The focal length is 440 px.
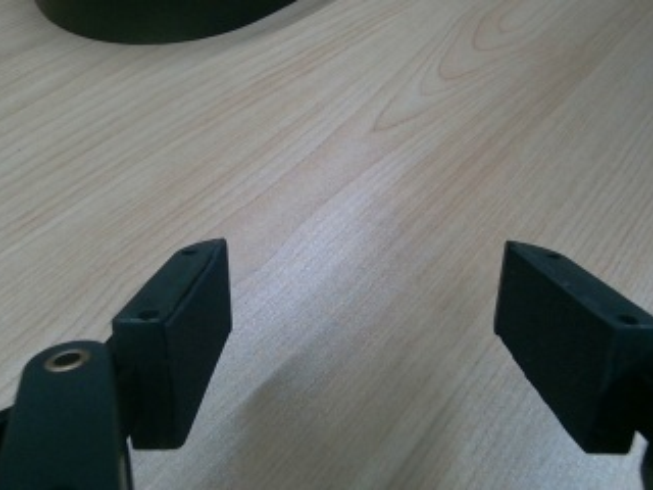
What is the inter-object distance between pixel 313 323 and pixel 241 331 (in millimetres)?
21

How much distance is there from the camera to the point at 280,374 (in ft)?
0.393

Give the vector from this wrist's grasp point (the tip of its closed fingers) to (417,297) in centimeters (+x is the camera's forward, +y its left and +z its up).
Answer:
(2.0, -1.9, -0.8)

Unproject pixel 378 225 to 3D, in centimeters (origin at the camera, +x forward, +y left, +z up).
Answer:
(14.9, -1.7, 0.7)

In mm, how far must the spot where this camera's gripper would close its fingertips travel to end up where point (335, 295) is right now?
22

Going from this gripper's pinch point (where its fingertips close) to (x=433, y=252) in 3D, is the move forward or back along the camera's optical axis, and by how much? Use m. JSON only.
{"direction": "forward", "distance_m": 0.029}

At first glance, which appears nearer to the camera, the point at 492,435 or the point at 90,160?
the point at 492,435

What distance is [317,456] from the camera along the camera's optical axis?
0.355ft

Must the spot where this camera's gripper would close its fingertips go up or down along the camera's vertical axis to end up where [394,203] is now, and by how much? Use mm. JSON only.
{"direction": "up", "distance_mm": 22}

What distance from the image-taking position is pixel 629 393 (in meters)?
0.067

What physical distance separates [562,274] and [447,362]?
5.0 centimetres

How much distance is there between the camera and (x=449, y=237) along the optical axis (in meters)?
0.146

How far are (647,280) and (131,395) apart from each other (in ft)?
0.486

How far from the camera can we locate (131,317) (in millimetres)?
66

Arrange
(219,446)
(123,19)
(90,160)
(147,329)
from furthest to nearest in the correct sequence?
(123,19) → (90,160) → (219,446) → (147,329)

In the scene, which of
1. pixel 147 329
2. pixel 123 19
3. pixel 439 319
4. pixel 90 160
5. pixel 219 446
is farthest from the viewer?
pixel 123 19

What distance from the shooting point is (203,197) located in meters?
0.155

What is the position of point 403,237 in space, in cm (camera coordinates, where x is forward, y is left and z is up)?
(14.6, -2.5, 0.2)

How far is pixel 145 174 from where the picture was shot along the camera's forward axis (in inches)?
6.32

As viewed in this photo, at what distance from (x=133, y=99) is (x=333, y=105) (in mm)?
84

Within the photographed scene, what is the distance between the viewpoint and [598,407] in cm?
6.9

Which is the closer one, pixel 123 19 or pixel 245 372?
pixel 245 372

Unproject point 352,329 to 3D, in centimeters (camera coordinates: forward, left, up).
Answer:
(12.7, -0.7, -2.4)

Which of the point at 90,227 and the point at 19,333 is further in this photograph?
the point at 90,227

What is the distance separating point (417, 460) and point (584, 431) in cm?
4.7

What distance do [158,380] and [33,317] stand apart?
0.086 meters

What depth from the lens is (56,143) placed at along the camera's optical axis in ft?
0.554
